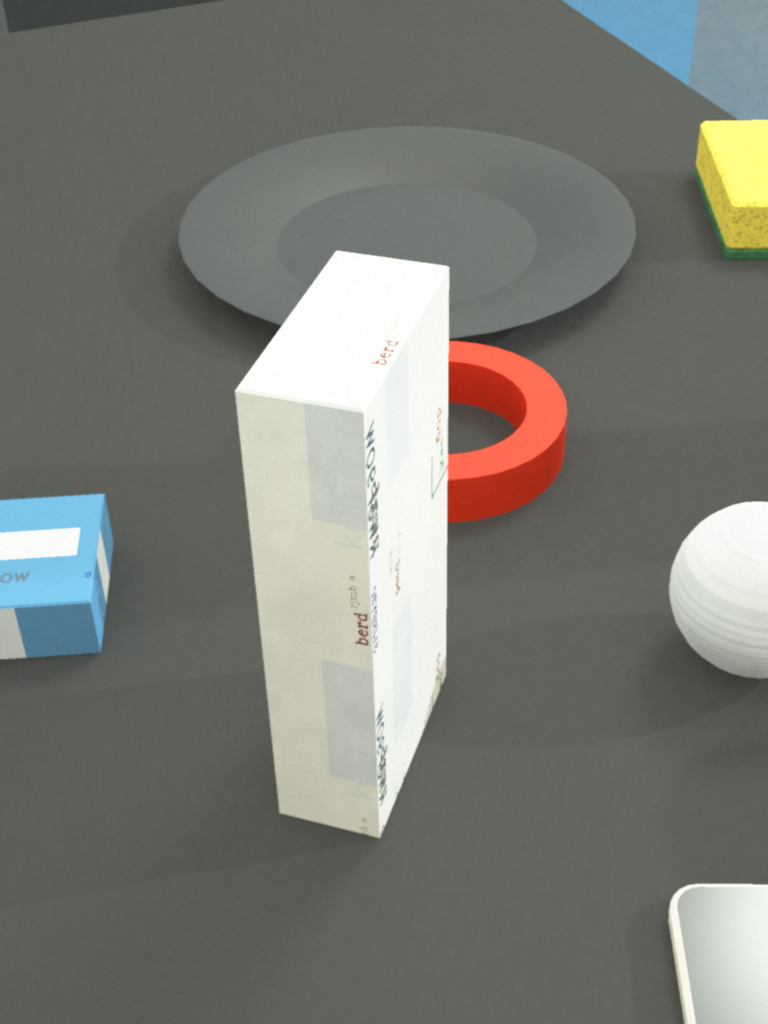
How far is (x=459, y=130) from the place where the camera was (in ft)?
2.97

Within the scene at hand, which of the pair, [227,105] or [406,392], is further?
[227,105]

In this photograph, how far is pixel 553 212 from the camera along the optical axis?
2.733ft

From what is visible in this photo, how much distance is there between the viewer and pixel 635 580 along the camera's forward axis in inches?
23.23

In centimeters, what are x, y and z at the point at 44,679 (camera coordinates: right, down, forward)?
(-13.3, 6.6, 55.2)

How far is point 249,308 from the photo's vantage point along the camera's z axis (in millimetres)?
738

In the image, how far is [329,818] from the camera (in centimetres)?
49.0

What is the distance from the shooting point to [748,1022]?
0.42m

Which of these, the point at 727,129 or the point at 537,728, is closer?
the point at 537,728

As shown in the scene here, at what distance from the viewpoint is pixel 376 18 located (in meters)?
1.12

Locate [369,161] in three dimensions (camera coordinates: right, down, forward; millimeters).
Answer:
(-9, -222, 889)

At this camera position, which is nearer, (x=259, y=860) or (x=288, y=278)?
(x=259, y=860)

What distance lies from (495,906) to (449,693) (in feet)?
0.32

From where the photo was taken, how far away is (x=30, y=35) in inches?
43.52

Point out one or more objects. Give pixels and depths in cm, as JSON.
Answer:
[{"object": "box", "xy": [351, 531], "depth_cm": 40.3}]

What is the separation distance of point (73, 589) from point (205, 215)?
13.50 inches

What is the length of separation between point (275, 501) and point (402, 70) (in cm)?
70.6

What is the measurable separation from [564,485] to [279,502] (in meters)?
0.26
